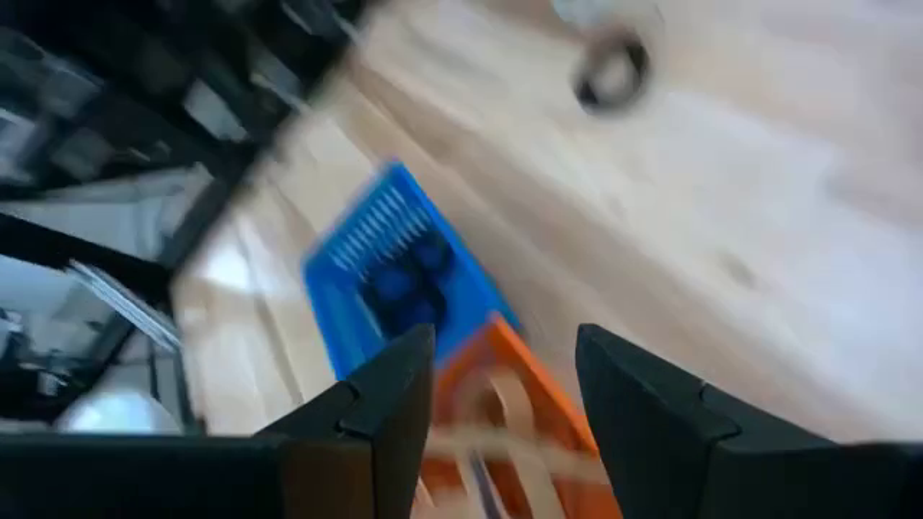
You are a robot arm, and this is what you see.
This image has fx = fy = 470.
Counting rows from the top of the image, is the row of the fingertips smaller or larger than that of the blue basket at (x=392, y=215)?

Larger.

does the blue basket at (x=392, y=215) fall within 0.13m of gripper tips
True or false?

False.

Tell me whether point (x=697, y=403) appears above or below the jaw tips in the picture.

Below.

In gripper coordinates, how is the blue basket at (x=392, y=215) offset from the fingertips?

Left by 0.064m, then down by 0.035m, then forward by 0.249m.

